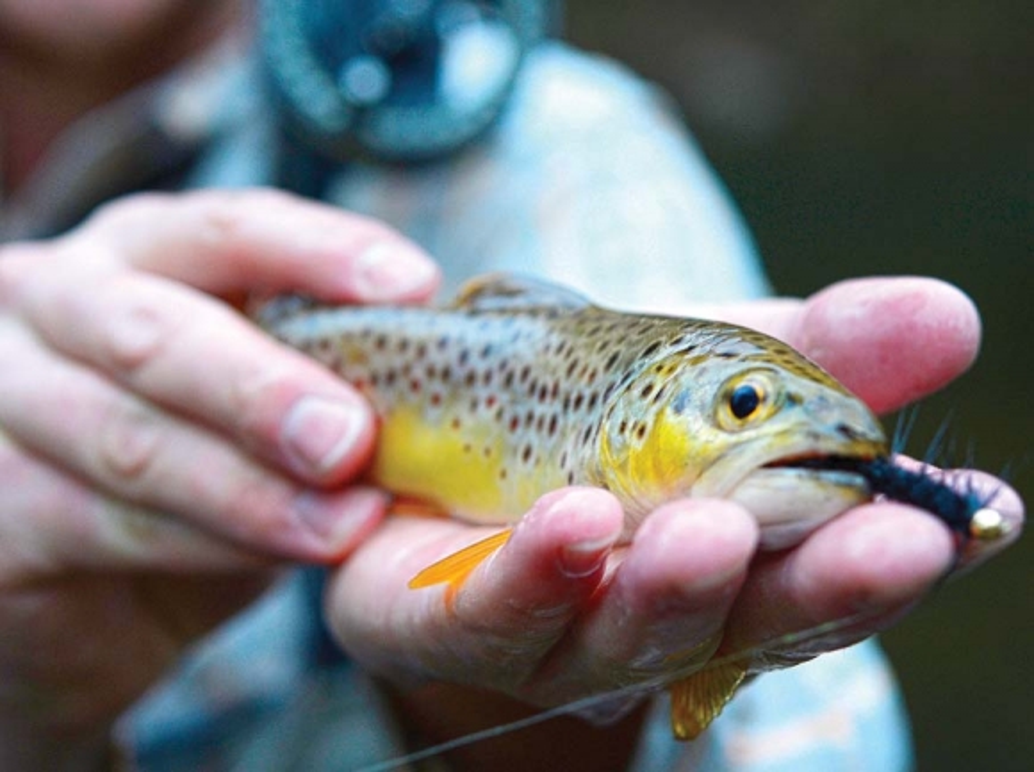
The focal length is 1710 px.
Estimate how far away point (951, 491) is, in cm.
35.0
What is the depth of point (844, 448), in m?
0.361
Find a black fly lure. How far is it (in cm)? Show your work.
Pixel: (927, 496)
Edge pixels: (824, 459), (1006, 530)
Size in pixels = √((1006 - 824)² + (530 - 459)²) = 195 px
True size ≈ 4.0 cm
Distance from the camera = focal length · true size / size in pixels = 1710 · 4.0 / 195 = 35.1 cm
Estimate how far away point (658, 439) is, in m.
0.403
